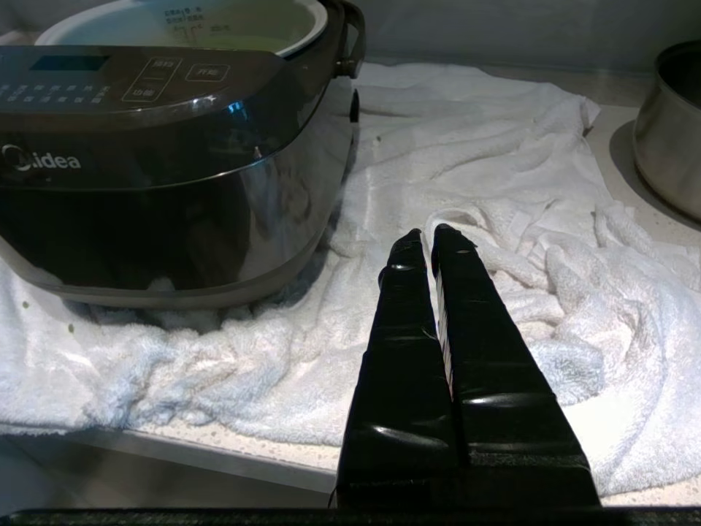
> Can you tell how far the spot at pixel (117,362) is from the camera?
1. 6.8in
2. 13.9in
2.
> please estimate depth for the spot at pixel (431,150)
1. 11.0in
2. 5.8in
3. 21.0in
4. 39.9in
3.
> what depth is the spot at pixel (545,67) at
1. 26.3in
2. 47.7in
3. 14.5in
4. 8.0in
1.
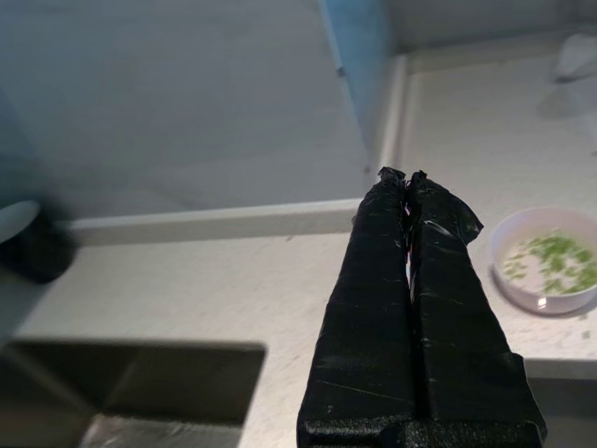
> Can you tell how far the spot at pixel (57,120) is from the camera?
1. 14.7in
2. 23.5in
2.
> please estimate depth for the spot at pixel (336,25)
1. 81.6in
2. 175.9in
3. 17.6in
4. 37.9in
3.
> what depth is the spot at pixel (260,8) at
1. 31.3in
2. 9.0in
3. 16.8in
3.
